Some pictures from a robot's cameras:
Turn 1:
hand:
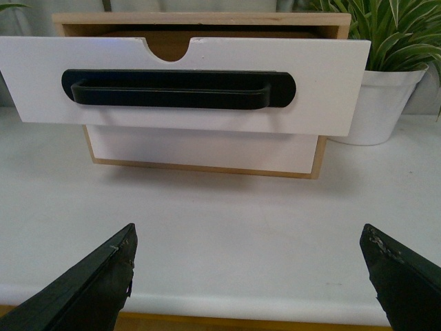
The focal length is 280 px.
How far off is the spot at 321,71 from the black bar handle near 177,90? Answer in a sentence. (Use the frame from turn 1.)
Measured in 3D, the distance from the black bar handle near 177,90 to the spot at 321,71 is 11.7 cm.
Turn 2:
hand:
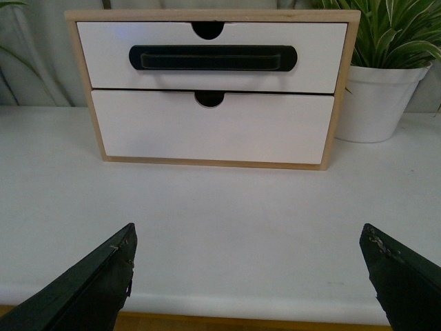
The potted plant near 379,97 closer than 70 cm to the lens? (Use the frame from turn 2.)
Yes
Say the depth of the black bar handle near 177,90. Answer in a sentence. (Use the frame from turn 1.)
The distance from the camera to the black bar handle near 177,90 is 22.2 cm.
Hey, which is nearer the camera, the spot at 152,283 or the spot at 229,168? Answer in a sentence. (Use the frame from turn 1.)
For the spot at 152,283 versus the spot at 229,168, closer to the camera is the spot at 152,283.
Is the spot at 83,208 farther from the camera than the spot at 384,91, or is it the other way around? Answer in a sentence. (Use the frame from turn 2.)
Of the spot at 83,208 and the spot at 384,91, the more distant from the viewpoint is the spot at 384,91.
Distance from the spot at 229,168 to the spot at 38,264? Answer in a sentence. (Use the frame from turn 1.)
The direct distance between the spot at 38,264 and the spot at 229,168 works out to 26.3 cm.
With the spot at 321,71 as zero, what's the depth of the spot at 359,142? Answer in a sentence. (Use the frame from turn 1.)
The extra depth of the spot at 359,142 over the spot at 321,71 is 27.8 cm.
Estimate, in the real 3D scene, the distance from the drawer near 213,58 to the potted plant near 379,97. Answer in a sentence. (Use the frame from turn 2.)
The actual distance between the drawer near 213,58 and the potted plant near 379,97 is close to 29.0 cm.
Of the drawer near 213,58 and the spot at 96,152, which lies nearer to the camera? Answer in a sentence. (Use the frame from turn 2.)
Of the drawer near 213,58 and the spot at 96,152, the shallower in depth is the drawer near 213,58.
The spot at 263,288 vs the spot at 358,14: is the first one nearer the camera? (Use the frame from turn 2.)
Yes
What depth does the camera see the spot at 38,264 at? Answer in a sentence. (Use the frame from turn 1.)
The camera sees the spot at 38,264 at a depth of 27.0 cm.
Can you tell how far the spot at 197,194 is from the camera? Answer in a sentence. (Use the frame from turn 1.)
Measured from the camera, the spot at 197,194 is 37.0 cm away.
